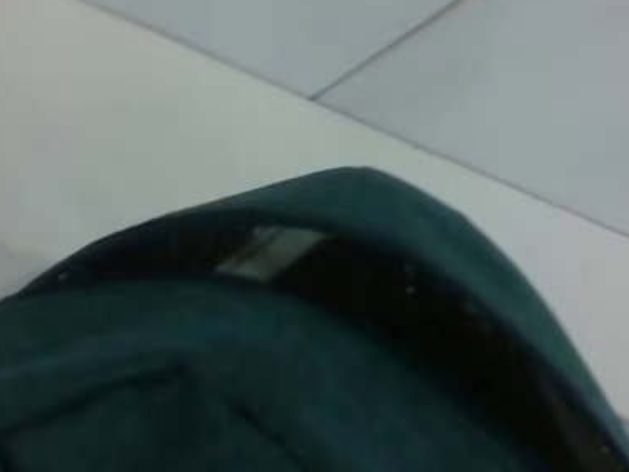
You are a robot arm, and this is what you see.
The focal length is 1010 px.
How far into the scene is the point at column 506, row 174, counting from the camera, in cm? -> 67.1
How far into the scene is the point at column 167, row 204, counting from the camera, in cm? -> 44.0
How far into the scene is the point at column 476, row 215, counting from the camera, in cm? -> 64.3
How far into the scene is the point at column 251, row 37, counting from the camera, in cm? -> 49.3
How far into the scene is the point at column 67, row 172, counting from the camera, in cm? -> 40.2
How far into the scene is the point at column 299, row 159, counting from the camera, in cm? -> 52.7
